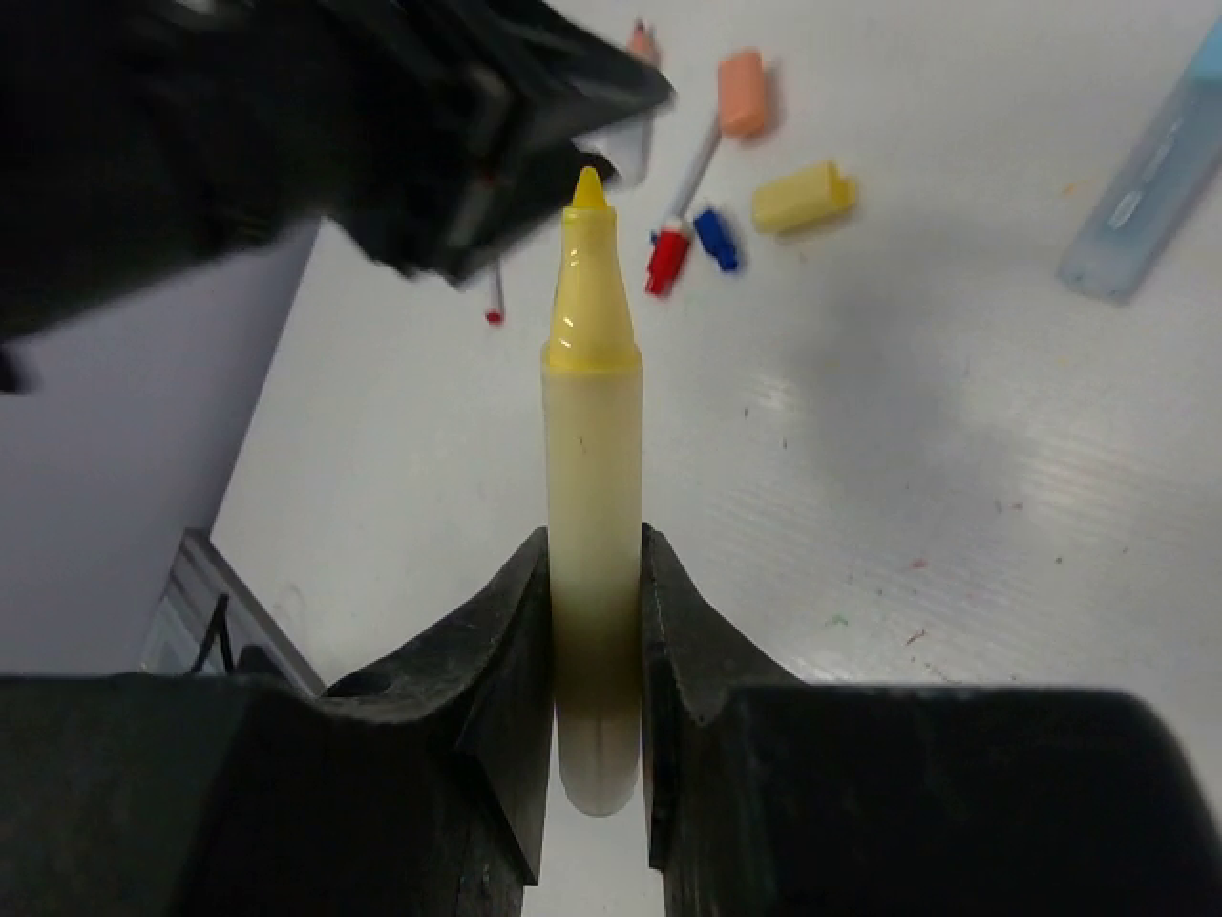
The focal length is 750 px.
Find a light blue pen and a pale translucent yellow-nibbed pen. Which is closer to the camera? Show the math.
Light blue pen: at (1169, 170), depth ~ 24.8 cm
Pale translucent yellow-nibbed pen: at (592, 358), depth ~ 10.0 cm
Compare the depths: 10.0 < 24.8
Closer: pale translucent yellow-nibbed pen
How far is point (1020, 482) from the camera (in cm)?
27.0
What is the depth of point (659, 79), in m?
0.250
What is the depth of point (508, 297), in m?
0.479
